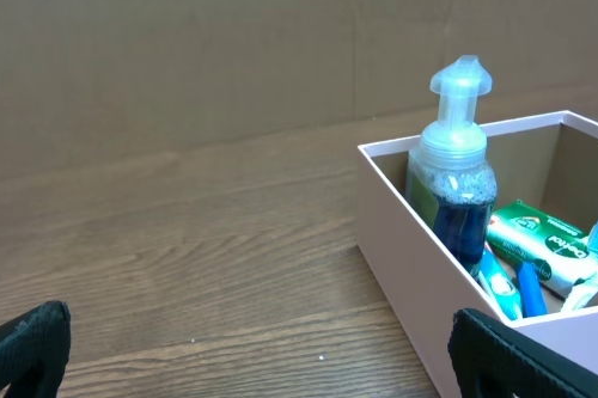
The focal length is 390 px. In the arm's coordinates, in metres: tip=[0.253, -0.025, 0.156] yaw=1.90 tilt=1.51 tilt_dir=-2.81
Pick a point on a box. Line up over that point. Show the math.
Box: at (404, 249)
Going straight down, the gripper lands: below the image
Error right in the image ≈ 0.081 m
Error up in the image ≈ 0.127 m
Image right, in the arm's axes = (cos(yaw), sin(yaw)) = (cos(1.90), sin(1.90)) = (-0.323, 0.946)
Image up, in the arm's axes = (-sin(yaw), cos(yaw)) = (-0.946, -0.323)
Move = error right × image right + error up × image up = 0.081 × (-0.323, 0.946) + 0.127 × (-0.946, -0.323) = (-0.146, 0.036) m
Goal = tip + move = (0.253, -0.025) + (-0.146, 0.036) = (0.107, 0.011) m
Length of the move = √((-0.146)² + 0.036²) = 0.150 m
Already lined up (within 0.02 m)? 0.150 ≥ 0.02, so no
